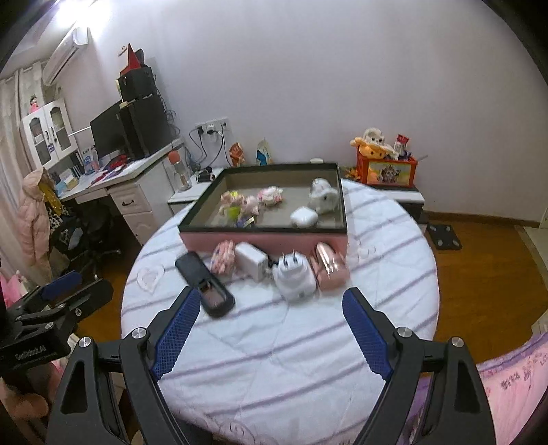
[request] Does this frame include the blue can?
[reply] nope
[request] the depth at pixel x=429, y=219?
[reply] ~128.7 cm
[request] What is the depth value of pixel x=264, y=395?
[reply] ~17.6 cm
